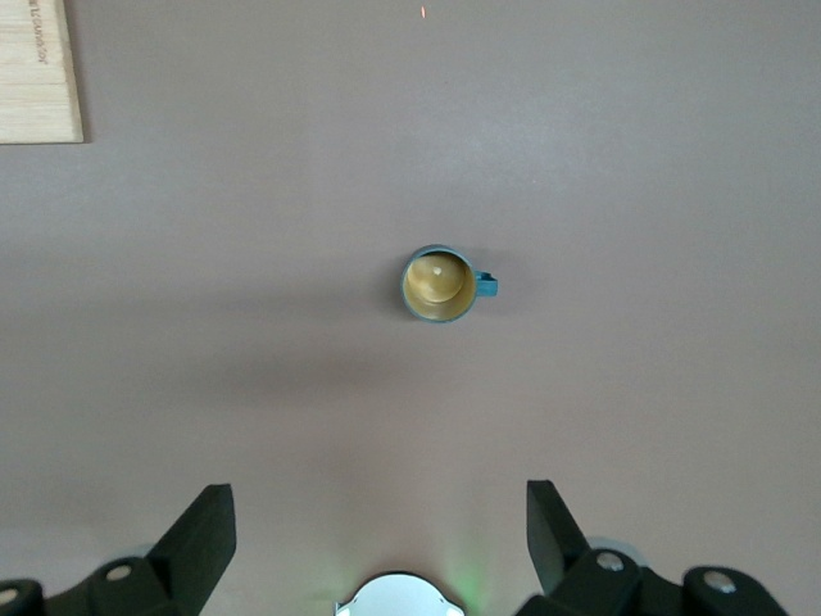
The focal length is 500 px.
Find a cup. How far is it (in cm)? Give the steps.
Location: (443, 285)
Edges: (408, 263), (469, 307)
Apparent size = √((469 - 408)² + (307 - 263)²) = 75 px
True size ≈ 9.6 cm
Depth = focal length × true size / apparent size = 500 × 9.6 / 75 = 64.0 cm
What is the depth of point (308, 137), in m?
0.598
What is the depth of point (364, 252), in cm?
62.5
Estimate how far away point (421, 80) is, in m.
0.581
